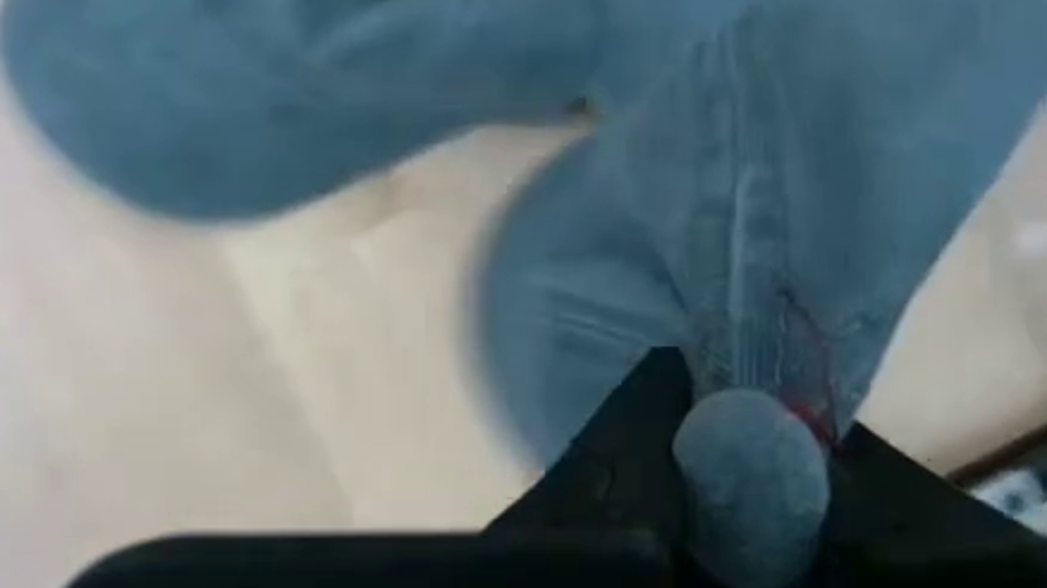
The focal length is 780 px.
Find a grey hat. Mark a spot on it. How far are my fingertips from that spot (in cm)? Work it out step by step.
Where the fingertips would meet: at (703, 379), depth ≈ 10.9 cm
Grey hat: at (299, 3), depth ≈ 27.3 cm
Forward = object depth - fingertip depth = 27.3 - 10.9 = 16.4 cm
Right of the fingertips ≈ -12.6 cm
Down from the fingertips ≈ -10.5 cm
Distance = sqrt(forward^2 + right^2 + down^2) = sqrt(16.4^2 + (-12.6)^2 + (-10.5)^2) = 23.2 cm
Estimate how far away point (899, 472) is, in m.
0.069
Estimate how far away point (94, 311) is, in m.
0.303
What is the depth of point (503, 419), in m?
0.322
